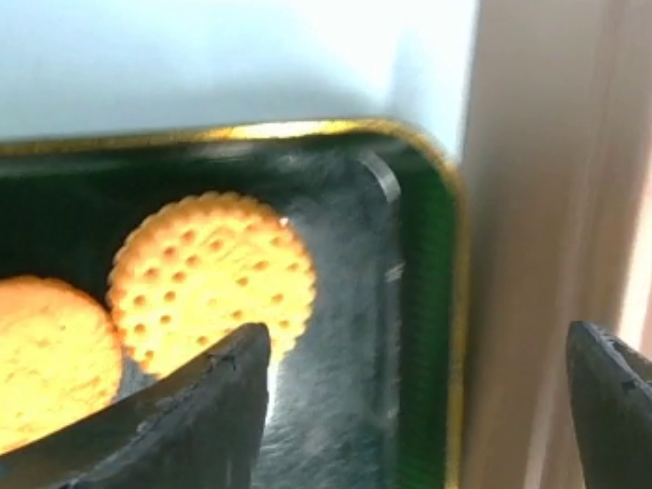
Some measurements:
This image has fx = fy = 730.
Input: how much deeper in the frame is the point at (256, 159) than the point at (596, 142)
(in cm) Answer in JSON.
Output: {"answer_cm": 2.6}
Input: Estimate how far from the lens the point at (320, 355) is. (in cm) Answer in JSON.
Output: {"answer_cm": 21.0}
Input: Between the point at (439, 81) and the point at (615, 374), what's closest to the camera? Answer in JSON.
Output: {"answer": "point at (615, 374)"}
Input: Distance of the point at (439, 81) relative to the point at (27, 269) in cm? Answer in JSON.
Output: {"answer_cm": 11.6}
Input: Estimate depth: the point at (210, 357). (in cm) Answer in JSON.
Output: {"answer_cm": 12.4}
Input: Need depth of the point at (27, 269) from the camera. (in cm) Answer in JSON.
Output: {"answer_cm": 17.3}
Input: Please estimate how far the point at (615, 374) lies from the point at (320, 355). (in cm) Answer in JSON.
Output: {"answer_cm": 11.3}
